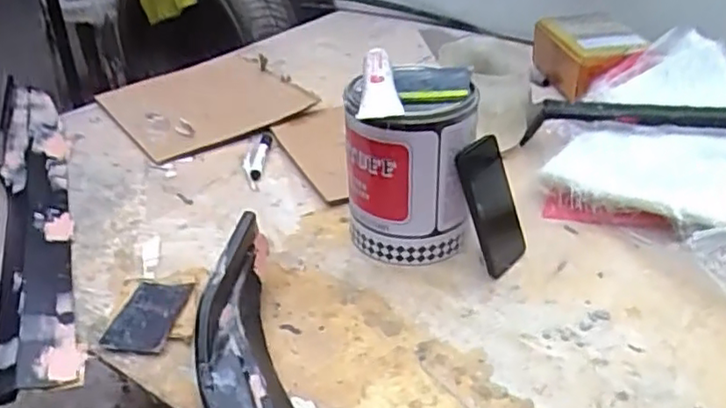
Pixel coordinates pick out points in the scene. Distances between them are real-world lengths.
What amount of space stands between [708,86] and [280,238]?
78.8 cm

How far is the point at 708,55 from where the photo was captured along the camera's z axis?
3.752 ft

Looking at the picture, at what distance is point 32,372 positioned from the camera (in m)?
0.666

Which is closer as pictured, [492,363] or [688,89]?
[492,363]

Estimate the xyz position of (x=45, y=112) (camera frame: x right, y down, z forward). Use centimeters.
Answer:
(-57.5, -16.5, 116.4)

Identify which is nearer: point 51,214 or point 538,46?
point 51,214

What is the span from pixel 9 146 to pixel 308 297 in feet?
2.008

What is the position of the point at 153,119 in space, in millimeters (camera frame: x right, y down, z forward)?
(-377, -152, 1157)

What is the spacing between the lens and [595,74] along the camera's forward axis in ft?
3.770

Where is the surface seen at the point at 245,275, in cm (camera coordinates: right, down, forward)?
(-13.4, 8.3, 73.8)

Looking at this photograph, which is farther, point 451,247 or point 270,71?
point 270,71

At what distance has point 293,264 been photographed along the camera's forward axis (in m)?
0.832

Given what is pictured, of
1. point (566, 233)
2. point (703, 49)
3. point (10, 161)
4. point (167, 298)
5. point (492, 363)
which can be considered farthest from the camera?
point (703, 49)

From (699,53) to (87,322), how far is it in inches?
42.68

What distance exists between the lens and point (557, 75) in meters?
1.321

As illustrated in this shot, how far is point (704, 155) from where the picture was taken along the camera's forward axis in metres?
0.912

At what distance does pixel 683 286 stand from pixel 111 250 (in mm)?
727

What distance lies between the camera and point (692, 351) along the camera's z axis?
2.230 feet

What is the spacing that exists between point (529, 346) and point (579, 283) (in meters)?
0.131

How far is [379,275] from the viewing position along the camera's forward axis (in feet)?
2.641

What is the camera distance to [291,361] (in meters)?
0.687

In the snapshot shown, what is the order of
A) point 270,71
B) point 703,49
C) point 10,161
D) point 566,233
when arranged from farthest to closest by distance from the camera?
point 270,71
point 703,49
point 10,161
point 566,233

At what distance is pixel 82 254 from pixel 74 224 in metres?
0.077
